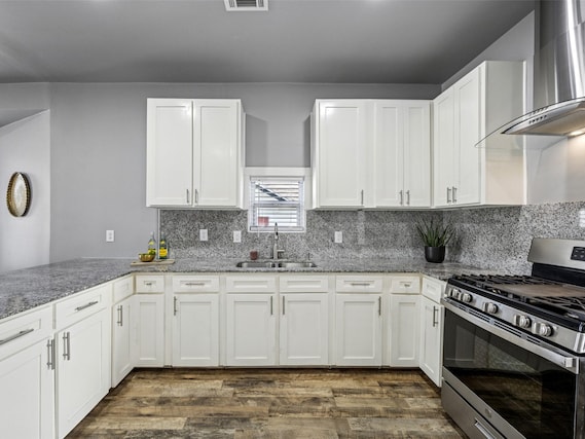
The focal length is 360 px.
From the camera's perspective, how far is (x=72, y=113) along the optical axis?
352 cm

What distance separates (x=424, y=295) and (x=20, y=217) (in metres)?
3.89

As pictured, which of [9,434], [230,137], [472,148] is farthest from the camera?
[230,137]

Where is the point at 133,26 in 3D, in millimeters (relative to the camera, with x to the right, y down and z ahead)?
(-1117, -1353, 2514)

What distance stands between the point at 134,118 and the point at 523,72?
3.28 m

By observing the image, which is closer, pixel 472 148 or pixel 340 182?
pixel 472 148

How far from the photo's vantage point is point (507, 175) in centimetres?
250

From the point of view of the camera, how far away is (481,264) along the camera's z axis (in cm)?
302

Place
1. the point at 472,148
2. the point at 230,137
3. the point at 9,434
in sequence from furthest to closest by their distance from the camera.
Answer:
1. the point at 230,137
2. the point at 472,148
3. the point at 9,434

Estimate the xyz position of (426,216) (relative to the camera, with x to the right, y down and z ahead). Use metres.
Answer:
(1.32, -0.03, 3.65)

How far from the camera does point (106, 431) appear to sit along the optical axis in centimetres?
213

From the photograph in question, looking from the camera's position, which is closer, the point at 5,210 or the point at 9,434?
the point at 9,434

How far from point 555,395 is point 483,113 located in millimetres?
1753

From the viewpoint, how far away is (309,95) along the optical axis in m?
3.62

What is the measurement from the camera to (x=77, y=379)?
205 cm

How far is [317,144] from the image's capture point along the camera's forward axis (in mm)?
3240

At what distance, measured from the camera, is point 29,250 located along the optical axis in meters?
3.59

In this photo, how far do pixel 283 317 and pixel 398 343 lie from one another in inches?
37.9

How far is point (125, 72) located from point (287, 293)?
8.10ft

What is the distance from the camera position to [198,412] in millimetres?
2355

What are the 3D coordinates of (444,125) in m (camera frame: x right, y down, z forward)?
(1.24, -0.76, 3.03)

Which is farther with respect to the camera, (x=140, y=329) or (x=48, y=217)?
(x=48, y=217)

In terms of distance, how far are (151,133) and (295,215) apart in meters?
1.53
